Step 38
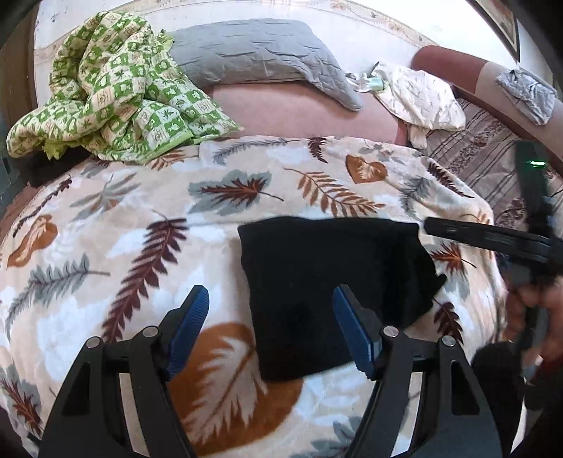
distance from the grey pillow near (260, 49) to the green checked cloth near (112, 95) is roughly 373 mm
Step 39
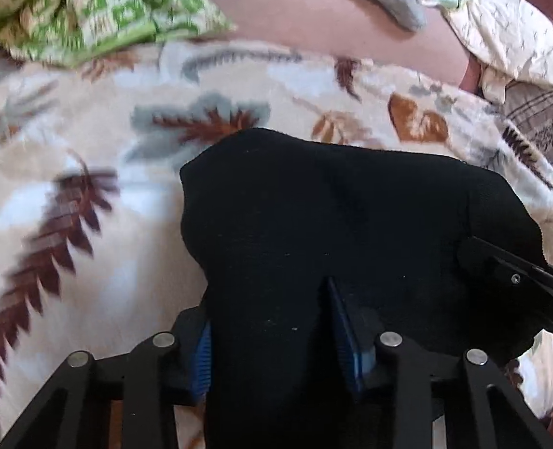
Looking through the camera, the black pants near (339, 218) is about 145 mm away.
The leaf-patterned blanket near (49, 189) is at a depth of 186 mm.
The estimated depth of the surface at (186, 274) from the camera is 185 mm.
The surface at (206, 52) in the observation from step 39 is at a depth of 369 mm.
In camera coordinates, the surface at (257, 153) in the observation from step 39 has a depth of 151 mm.
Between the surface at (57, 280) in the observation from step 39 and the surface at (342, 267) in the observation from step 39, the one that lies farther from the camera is the surface at (57, 280) in the observation from step 39.
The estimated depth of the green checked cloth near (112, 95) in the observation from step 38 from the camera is 284 mm.
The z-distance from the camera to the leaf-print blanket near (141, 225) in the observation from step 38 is 265 mm.
